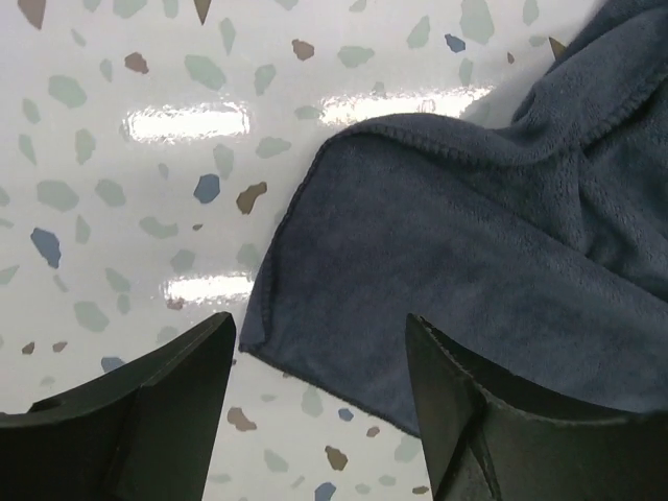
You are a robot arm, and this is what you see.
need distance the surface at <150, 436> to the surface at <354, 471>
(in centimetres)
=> ~20.1cm
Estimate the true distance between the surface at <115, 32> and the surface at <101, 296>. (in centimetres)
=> ~13.1cm
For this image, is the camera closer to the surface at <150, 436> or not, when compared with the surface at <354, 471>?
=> yep
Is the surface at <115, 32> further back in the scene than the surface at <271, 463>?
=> nope
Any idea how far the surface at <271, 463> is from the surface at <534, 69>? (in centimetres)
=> ~26.3cm
